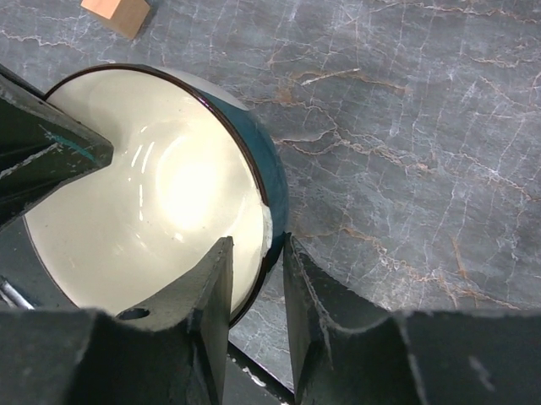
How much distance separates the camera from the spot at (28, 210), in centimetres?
14.1 cm.
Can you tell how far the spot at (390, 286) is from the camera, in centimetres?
19.5 cm.
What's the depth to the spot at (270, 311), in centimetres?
20.6 cm.
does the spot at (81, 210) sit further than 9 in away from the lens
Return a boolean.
False
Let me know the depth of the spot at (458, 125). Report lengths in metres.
0.195 m.
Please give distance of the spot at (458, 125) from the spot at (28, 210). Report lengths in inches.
8.2 in.
